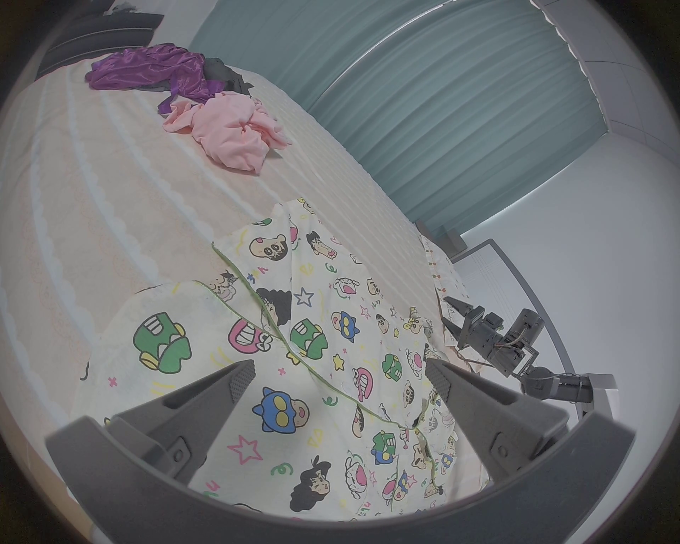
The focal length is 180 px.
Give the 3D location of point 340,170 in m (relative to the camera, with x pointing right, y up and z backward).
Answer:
(0.007, 0.399, -0.666)

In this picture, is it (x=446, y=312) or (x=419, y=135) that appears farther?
(x=419, y=135)

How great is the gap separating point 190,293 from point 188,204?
11.8 centimetres

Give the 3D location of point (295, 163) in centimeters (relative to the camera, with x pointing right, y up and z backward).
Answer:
(-10.9, 27.6, -42.2)

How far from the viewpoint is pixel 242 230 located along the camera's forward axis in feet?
0.696

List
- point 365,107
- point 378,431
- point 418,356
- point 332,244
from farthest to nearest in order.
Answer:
point 365,107 → point 418,356 → point 332,244 → point 378,431

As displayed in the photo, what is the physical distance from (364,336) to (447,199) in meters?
1.558

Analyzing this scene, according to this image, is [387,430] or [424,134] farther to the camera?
[424,134]

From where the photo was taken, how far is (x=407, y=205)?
1.464 metres

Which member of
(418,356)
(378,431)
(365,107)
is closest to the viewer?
(378,431)

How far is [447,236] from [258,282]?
167.0 cm

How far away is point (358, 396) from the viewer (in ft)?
0.685

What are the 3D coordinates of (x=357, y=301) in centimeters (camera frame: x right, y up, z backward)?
(3.2, -5.0, -30.4)

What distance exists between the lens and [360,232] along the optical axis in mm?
480

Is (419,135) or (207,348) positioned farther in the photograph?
(419,135)

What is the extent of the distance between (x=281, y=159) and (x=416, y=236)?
90.9cm

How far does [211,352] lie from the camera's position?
0.130 m

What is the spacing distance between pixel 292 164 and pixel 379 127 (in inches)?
44.98

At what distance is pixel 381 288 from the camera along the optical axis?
409 millimetres

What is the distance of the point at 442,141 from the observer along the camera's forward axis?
1070 millimetres

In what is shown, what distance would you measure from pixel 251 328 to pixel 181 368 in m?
0.075

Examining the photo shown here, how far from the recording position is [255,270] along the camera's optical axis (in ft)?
0.639

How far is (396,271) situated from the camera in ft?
1.745
